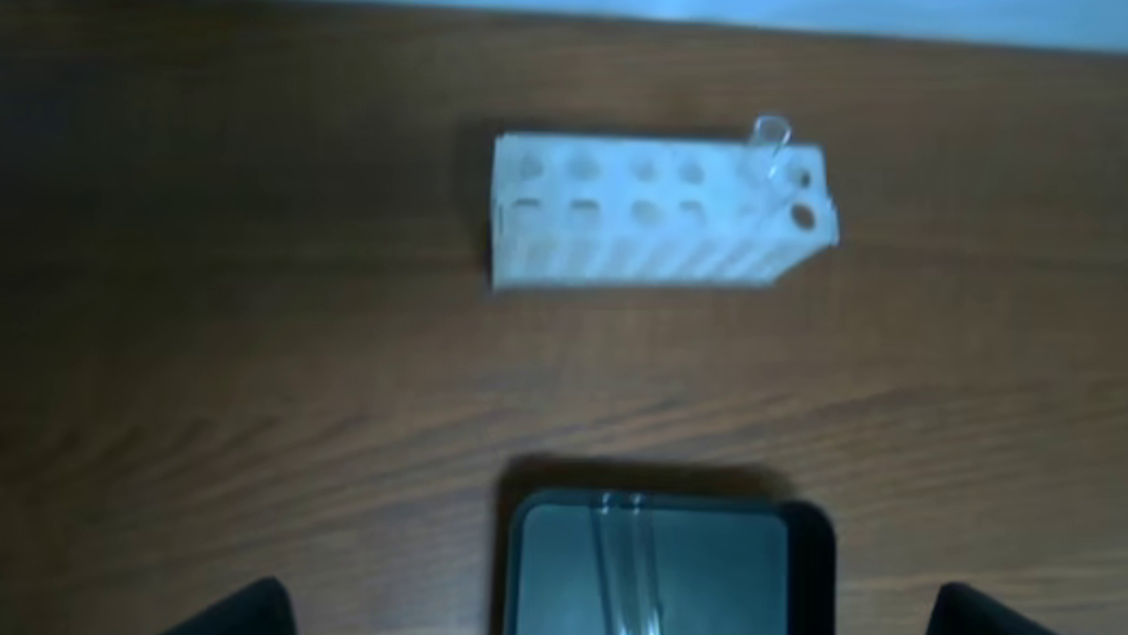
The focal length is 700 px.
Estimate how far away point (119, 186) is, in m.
0.393
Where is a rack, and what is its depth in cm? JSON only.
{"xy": [653, 212], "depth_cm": 36.0}
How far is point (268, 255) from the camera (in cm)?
40.3
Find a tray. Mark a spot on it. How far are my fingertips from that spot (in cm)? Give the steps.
Where the fingertips would meet: at (606, 626), depth ~ 9.6 cm
Tray: at (793, 627), depth ~ 41.7 cm
Ahead = object depth - fingertip depth = 41.7 - 9.6 = 32.1 cm
Right of the fingertips ~ 11.3 cm
Down from the fingertips ~ 12.0 cm
Distance = sqrt(ahead**2 + right**2 + down**2) = sqrt(32.1**2 + 11.3**2 + 12.0**2) = 36.1 cm
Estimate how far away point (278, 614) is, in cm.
9.3
